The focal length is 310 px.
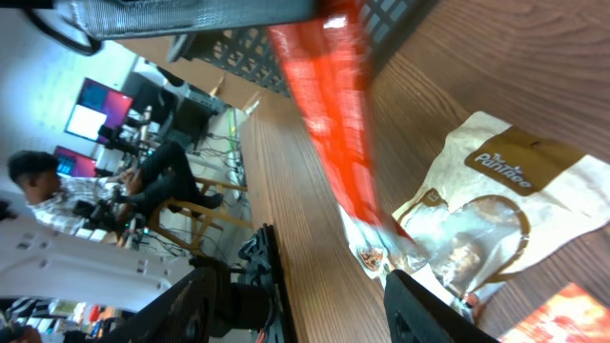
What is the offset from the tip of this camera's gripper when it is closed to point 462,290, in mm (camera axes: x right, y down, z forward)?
(140, 70, 173)

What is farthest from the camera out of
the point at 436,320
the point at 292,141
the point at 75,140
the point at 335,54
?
the point at 75,140

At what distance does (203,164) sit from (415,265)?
339.4 cm

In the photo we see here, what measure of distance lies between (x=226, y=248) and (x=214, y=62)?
2.327 m

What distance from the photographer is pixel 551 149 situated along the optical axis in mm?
269

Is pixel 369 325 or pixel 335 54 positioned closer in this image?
pixel 335 54

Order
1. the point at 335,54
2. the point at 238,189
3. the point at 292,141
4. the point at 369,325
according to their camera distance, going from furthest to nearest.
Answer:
the point at 238,189, the point at 292,141, the point at 369,325, the point at 335,54

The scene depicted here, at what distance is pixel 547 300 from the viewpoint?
242 mm

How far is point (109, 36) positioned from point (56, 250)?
0.916 ft

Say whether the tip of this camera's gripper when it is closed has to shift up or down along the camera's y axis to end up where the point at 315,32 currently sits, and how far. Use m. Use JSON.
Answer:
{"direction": "up", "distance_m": 0.074}

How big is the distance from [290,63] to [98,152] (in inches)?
126.10

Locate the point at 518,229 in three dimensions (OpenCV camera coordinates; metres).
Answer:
(0.181, 0.050, 0.256)

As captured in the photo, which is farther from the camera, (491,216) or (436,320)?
(491,216)

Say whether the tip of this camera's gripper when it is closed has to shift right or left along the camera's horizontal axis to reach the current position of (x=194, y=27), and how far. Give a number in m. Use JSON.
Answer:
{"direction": "left", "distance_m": 0.032}

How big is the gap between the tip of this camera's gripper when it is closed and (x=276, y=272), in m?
0.436

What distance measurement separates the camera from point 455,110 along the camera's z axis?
36.7 centimetres

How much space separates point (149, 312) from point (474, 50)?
0.432m

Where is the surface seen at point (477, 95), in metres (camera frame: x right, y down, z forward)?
(0.201, -0.085, 0.351)

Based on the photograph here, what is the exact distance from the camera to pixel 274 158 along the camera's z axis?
679mm

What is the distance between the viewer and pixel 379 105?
1.545 ft

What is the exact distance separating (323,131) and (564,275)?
0.837 ft

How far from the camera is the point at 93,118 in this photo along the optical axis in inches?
112.14

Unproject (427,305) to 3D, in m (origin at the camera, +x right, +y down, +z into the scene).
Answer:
(0.028, 0.030, 0.069)

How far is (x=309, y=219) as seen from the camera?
510 mm

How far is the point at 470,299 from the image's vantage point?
0.267m

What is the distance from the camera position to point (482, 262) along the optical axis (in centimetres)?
27.0

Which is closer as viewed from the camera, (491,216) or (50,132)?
(491,216)
